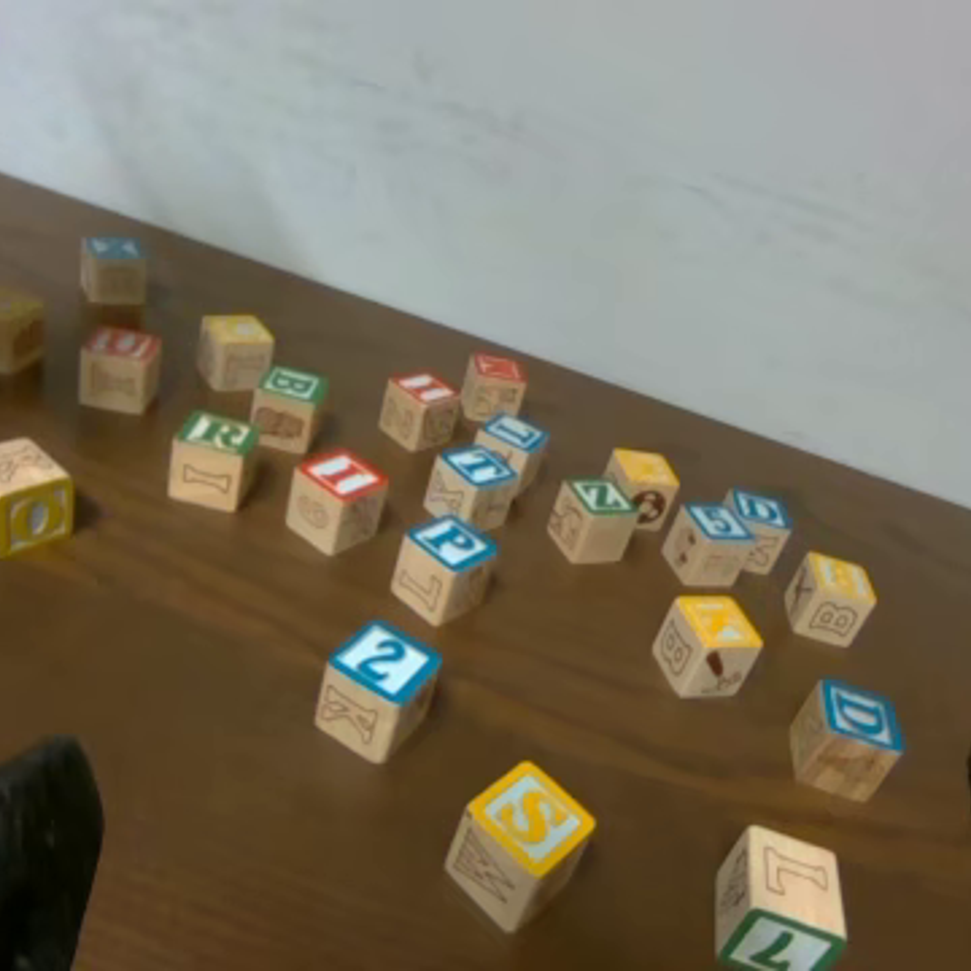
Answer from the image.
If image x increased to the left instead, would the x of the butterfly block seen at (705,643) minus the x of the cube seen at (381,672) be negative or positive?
negative

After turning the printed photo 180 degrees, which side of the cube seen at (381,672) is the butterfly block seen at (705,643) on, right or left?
left

